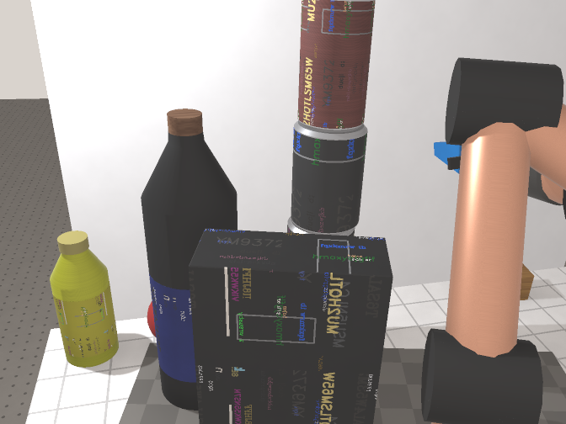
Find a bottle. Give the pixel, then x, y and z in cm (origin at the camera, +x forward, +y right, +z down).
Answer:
[173, 240], at (47.5, -9.7, 2.5)

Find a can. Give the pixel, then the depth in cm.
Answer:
(327, 179), 51.2 cm

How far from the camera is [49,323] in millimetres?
1944

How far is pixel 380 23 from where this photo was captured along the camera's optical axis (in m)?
0.877

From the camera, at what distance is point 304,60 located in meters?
0.481

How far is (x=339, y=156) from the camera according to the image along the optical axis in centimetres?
50.1

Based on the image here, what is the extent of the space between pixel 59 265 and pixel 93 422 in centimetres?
16.7

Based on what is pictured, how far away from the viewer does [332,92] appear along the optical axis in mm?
477

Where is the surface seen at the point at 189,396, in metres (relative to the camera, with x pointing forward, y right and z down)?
(0.559, -0.097, 0.193)

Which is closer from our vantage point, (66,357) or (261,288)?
(261,288)

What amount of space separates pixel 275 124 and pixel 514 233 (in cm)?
60.3

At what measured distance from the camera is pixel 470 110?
37.5cm

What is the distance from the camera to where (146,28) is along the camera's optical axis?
0.809 m

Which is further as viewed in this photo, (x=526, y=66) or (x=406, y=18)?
(x=406, y=18)

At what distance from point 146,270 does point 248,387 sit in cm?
59.0

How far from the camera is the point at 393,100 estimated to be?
944 millimetres

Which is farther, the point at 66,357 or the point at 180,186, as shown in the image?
the point at 66,357

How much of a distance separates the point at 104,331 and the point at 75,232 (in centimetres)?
11.9

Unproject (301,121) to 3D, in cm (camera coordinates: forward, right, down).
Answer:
(50.9, 1.8, -8.8)
